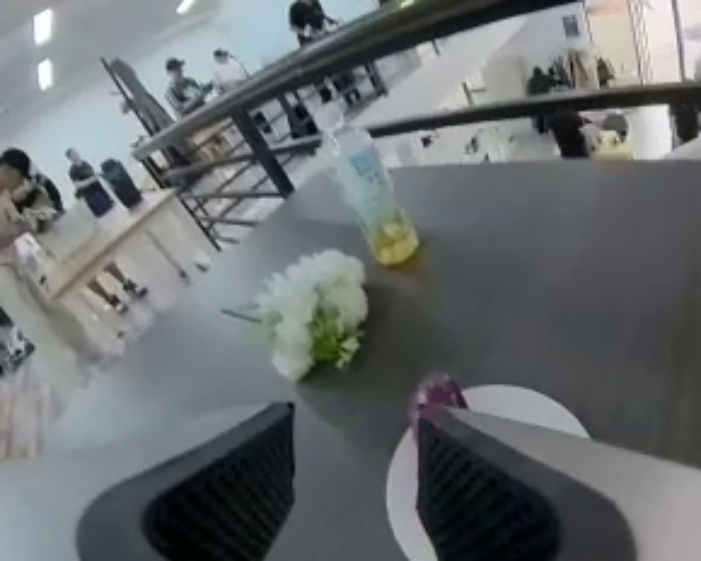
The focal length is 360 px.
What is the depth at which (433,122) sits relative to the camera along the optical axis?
0.711 m

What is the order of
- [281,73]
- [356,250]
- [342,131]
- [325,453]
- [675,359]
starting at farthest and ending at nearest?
[281,73], [356,250], [342,131], [325,453], [675,359]

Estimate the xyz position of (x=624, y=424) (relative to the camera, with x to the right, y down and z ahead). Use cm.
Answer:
(19.2, 10.7, 21.9)

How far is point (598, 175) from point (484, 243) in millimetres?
182

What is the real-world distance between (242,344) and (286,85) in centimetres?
68.1

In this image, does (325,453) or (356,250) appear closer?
(325,453)

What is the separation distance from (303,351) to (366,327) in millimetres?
78

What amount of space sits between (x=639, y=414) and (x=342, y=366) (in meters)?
0.278

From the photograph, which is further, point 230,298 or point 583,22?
point 583,22

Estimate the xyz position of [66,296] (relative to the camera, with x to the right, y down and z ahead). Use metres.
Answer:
(-1.314, 0.104, 1.465)

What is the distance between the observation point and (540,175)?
18.40 inches

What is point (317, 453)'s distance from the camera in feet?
1.084

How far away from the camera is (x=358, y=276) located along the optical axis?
1.409ft

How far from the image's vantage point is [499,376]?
0.301 meters

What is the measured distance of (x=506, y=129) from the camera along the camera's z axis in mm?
5433

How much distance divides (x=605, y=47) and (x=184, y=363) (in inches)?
286.39

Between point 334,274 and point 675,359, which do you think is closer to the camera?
point 675,359

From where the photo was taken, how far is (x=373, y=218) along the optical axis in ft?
1.419

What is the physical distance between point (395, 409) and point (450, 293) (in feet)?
0.469

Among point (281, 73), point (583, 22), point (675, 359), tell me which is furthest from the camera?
point (583, 22)

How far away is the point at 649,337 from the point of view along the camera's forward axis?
249 millimetres

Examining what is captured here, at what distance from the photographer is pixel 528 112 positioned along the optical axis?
1.834 ft

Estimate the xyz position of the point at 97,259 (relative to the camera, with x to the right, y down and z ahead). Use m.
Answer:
(-1.189, -0.071, 1.532)
